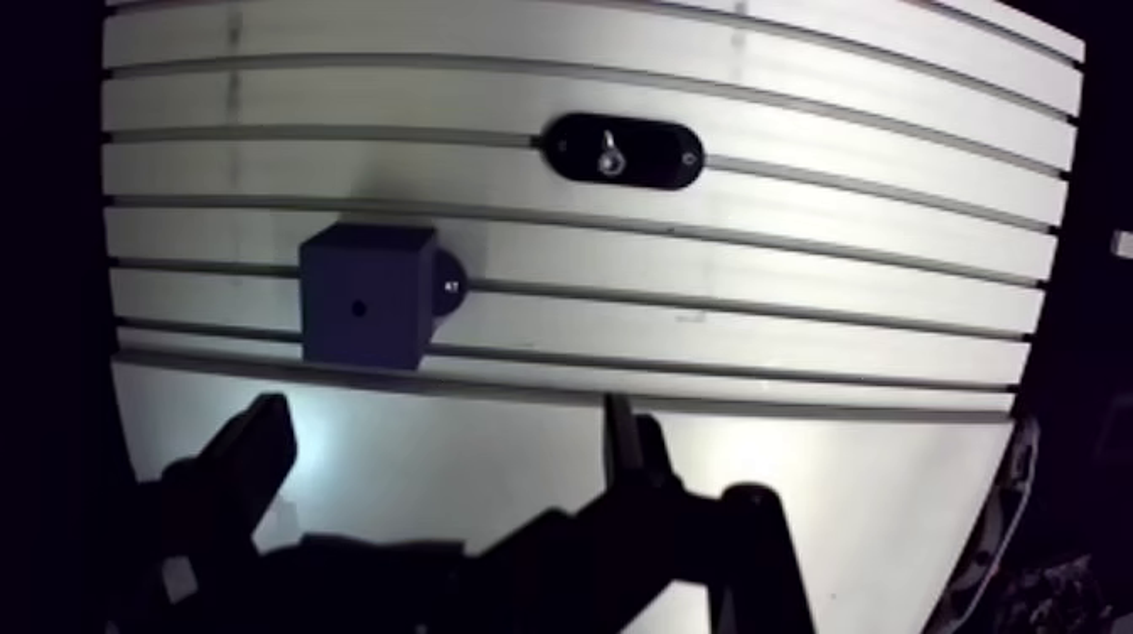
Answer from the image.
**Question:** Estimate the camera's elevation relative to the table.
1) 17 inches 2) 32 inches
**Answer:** 1)

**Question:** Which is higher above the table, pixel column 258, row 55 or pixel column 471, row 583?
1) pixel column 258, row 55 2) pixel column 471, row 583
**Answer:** 2)

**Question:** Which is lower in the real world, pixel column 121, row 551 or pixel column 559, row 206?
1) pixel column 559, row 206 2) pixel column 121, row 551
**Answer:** 1)

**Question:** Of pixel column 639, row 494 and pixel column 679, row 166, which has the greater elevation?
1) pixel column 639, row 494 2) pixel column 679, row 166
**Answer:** 1)

